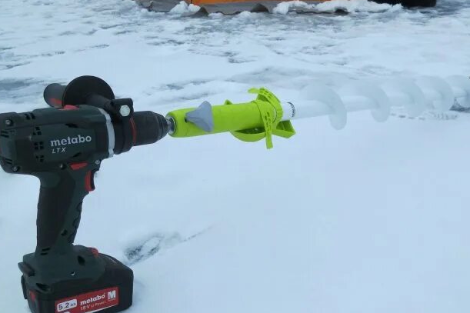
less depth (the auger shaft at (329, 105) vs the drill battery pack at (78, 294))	The drill battery pack.
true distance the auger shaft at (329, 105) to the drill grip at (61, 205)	20.3 inches.
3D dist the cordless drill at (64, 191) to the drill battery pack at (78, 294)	4.6 inches.
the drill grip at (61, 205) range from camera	33.3 inches.
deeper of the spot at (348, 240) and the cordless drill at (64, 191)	The spot at (348, 240).
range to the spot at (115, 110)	33.3 inches.
